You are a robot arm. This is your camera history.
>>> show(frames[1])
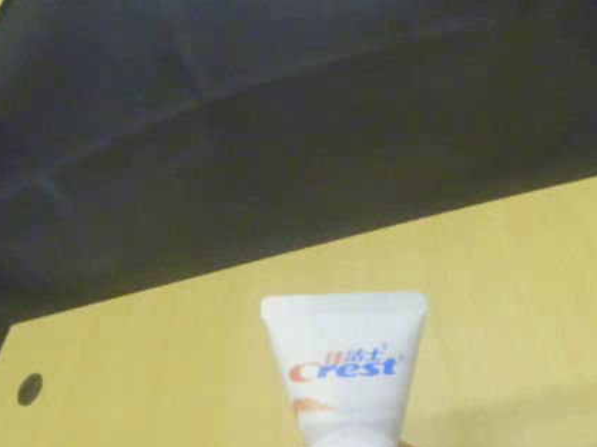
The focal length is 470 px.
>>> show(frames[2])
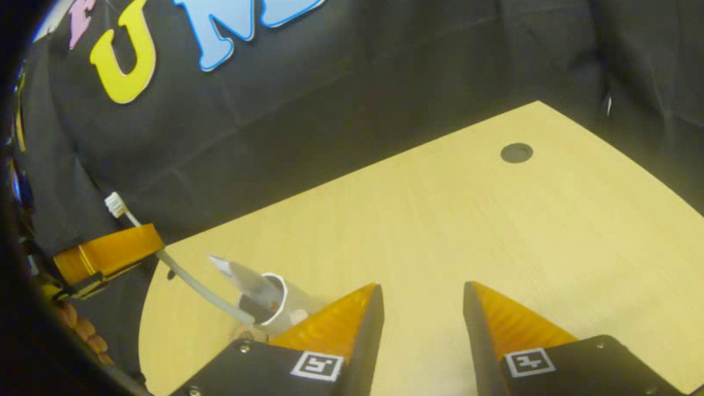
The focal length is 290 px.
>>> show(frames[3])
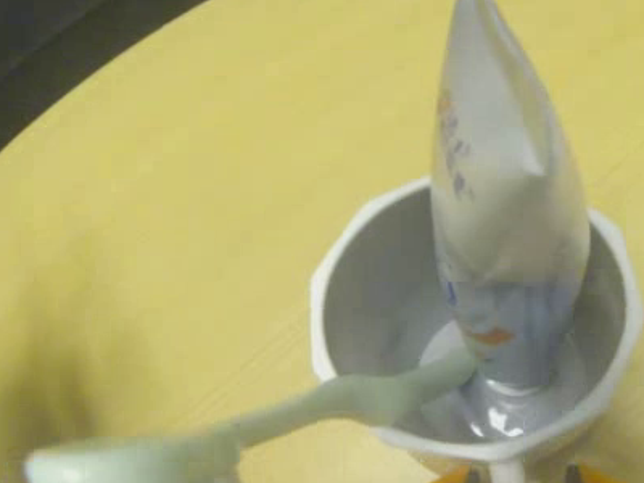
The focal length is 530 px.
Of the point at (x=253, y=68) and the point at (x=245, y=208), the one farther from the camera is the point at (x=253, y=68).
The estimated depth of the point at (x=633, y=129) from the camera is 227 mm.
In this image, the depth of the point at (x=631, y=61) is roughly 257 mm.
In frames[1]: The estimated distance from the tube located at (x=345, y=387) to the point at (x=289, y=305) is 28 mm.
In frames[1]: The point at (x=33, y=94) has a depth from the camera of 523 mm.
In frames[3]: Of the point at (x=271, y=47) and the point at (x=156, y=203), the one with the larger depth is the point at (x=271, y=47).
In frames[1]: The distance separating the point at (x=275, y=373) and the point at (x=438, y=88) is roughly 346 mm.
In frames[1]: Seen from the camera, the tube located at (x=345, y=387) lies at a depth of 113 mm.
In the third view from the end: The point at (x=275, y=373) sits 372 mm from the camera.
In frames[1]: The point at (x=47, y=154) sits 581 mm from the camera.
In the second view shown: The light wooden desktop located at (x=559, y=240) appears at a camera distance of 248 mm.
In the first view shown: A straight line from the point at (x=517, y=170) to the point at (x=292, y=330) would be 457 mm long.
